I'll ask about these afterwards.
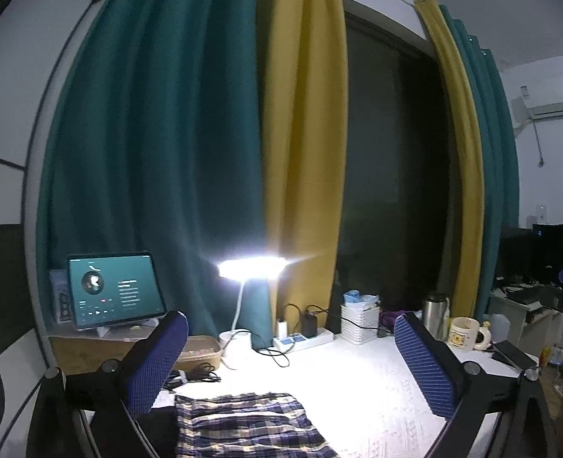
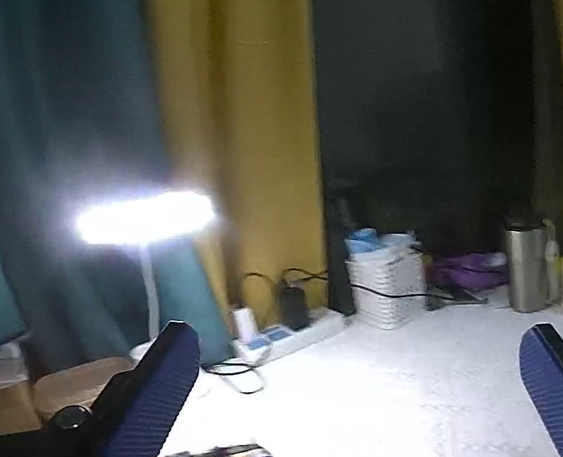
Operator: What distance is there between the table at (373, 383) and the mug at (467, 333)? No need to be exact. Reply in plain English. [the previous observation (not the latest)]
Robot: Between the table at (373, 383) and the mug at (467, 333), the distance is 13 inches.
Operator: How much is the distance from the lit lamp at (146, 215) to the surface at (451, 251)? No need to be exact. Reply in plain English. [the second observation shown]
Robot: Between the lit lamp at (146, 215) and the surface at (451, 251), the distance is 25 inches.
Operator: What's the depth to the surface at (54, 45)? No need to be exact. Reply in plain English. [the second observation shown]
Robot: In camera coordinates, the surface at (54, 45) has a depth of 18 inches.
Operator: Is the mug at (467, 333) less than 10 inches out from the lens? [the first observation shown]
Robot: no
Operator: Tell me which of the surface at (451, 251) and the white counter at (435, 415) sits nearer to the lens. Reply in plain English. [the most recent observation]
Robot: Comparing how far the surface at (451, 251) and the white counter at (435, 415) are from the camera, the nearer is the white counter at (435, 415).
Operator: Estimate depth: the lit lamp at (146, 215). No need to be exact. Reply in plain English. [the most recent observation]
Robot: The scene depth at the lit lamp at (146, 215) is 18 inches.
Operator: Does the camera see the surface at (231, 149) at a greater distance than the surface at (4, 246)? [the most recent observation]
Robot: yes
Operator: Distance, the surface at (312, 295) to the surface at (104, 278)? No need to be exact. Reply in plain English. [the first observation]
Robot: The estimated distance from the surface at (104, 278) to the surface at (312, 295) is 23 inches.
